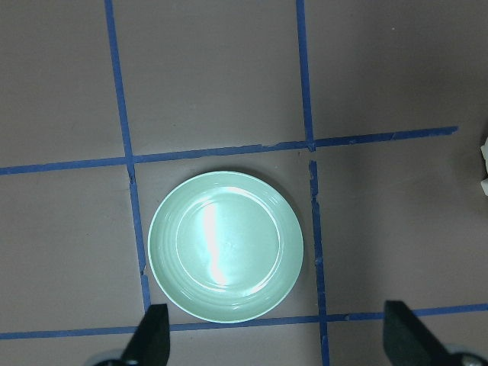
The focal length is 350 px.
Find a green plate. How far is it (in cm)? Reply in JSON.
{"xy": [226, 246], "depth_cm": 48.0}
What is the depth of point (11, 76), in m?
0.469
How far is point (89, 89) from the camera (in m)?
0.467
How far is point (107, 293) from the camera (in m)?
0.501
